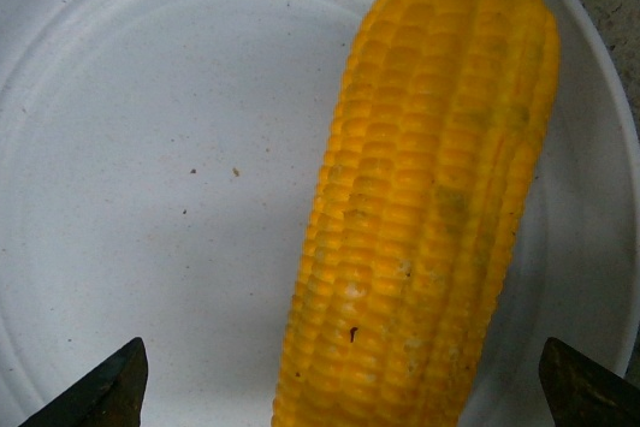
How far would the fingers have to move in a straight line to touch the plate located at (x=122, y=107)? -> I'd put it at 10.7 centimeters.
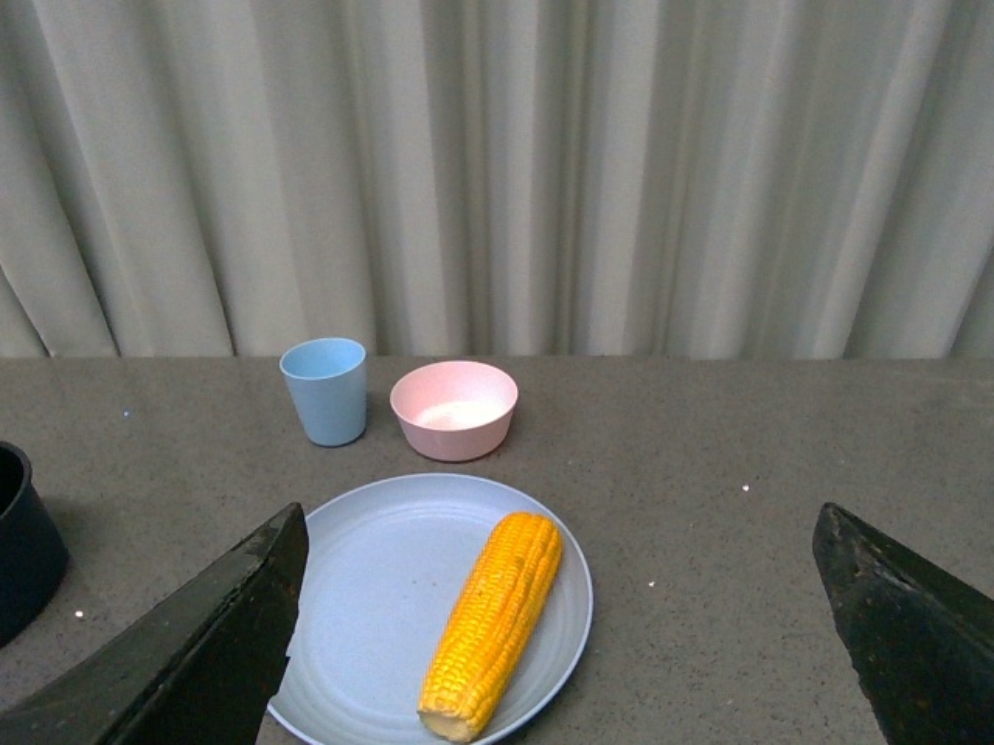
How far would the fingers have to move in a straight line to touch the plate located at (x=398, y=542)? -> I'd put it at 38.9 centimeters.
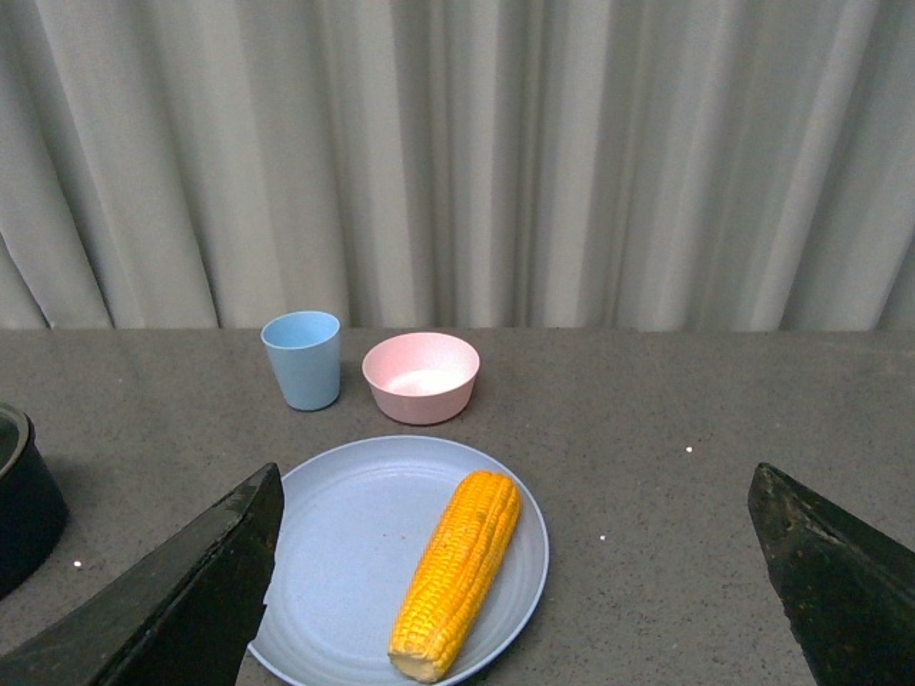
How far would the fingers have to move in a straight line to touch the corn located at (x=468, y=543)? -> I'd put it at 29.5 centimeters.
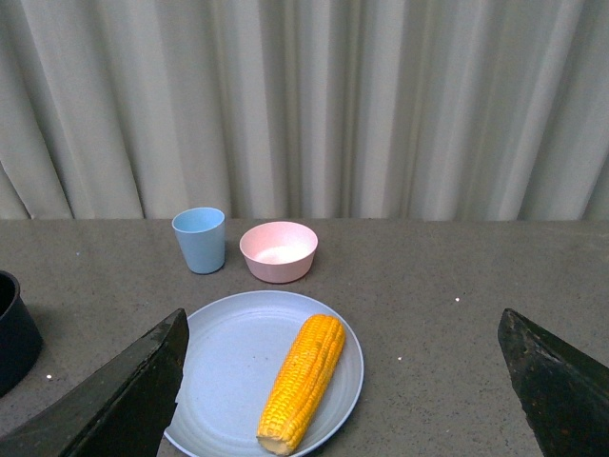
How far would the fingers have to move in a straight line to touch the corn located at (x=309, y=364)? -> I'd put it at 29.1 centimeters.
